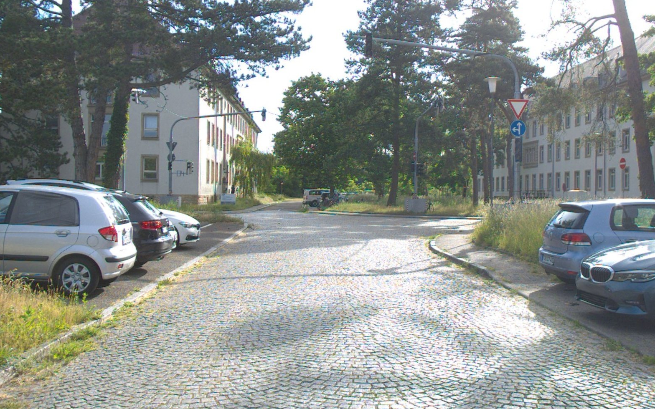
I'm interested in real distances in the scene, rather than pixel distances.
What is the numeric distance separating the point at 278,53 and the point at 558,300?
22142 mm

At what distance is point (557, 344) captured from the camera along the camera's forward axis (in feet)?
24.0

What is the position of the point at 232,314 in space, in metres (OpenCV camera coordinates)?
(-1.22, 1.34, 8.72)

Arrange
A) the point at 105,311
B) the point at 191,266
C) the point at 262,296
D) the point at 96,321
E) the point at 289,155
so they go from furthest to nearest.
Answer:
the point at 289,155, the point at 191,266, the point at 262,296, the point at 105,311, the point at 96,321

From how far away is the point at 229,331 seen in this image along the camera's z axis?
25.1 feet

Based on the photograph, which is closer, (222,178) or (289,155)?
(289,155)

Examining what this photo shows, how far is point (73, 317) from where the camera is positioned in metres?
7.87

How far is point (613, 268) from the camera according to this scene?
842 cm

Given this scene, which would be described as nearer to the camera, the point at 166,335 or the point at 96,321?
the point at 166,335

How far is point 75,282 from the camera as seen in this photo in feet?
31.3

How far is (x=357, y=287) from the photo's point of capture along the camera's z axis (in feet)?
36.7

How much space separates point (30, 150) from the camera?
5368 centimetres

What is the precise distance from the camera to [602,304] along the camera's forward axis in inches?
335

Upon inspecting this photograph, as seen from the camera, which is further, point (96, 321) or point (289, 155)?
point (289, 155)

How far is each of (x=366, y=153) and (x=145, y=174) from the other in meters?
19.9

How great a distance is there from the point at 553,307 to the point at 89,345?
6.31 metres

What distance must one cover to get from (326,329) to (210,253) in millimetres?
10735

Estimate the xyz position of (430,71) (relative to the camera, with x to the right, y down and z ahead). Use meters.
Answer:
(8.50, -10.45, 55.26)

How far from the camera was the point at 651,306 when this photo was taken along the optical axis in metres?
7.78

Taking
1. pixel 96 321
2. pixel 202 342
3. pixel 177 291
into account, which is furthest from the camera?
pixel 177 291

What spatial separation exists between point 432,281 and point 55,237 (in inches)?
253

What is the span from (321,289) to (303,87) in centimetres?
5883

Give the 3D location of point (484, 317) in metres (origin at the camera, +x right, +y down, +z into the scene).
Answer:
(2.03, 1.39, 8.71)
